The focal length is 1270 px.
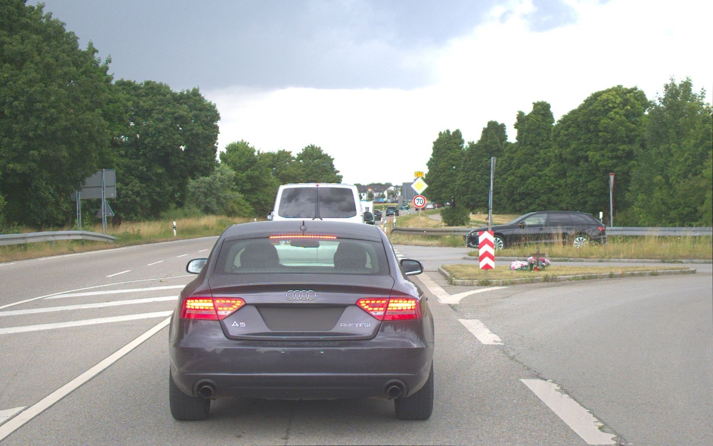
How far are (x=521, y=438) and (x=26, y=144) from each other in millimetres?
42918

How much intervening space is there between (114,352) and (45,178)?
126 feet

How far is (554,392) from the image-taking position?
10.5 m

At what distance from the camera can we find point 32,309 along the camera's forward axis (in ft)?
60.0

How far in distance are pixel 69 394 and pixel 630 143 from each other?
6909cm

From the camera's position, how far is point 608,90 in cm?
7845

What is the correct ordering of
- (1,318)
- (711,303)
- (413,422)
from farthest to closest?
(711,303) → (1,318) → (413,422)

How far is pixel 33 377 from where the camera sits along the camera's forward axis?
11.4 metres

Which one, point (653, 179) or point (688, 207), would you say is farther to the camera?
point (653, 179)

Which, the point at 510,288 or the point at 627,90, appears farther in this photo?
the point at 627,90

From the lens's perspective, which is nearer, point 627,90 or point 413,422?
point 413,422

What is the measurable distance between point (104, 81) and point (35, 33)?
4.09 m

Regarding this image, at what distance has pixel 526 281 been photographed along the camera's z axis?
2482 cm

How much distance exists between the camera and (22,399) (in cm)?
1002

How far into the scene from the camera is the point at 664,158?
70.3 metres

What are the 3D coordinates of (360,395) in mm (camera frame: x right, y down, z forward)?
(35, 1076, 7810)

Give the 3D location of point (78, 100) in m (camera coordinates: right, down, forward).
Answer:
(-10.93, -4.64, 50.49)

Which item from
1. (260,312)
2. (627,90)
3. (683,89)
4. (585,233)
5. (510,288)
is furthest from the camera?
(627,90)

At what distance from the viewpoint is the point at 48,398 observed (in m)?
10.0

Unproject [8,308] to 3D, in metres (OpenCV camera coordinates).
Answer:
(-5.03, 1.30, 18.54)

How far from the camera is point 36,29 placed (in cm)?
5127

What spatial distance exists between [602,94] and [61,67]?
39359mm

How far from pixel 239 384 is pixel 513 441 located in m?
1.86
